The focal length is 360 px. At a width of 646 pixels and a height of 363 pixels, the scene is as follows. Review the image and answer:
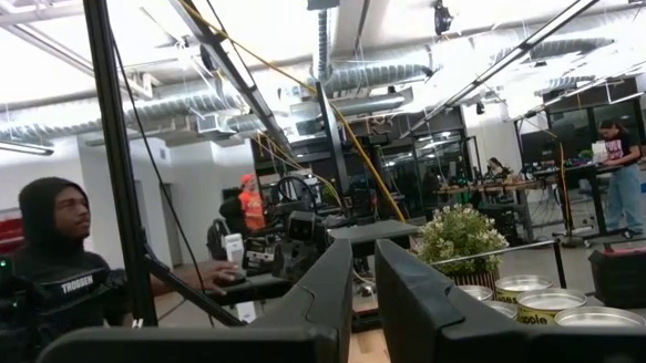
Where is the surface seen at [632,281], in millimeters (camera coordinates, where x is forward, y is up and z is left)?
(2284, -667, -2057)

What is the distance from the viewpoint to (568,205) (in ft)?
12.85

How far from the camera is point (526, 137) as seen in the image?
4407 millimetres

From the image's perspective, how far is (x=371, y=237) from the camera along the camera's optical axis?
1168 mm

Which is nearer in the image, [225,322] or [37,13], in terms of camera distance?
[225,322]

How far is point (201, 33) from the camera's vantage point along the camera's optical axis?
2.87 metres

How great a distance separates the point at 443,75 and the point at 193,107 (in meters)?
3.20

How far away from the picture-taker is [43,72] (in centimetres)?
359.1

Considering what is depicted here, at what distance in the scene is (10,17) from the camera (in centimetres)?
279.6

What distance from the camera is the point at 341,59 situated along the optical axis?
4213 mm

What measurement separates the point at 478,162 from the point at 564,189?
1102mm

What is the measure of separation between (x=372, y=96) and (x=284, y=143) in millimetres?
1354

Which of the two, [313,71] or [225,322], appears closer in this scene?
[225,322]

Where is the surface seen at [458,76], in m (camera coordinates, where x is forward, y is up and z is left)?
(4.682, 1.377, -1.781)

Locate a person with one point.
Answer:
[53,255]

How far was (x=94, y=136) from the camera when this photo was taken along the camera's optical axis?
4.71 metres

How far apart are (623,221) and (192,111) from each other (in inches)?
199.09
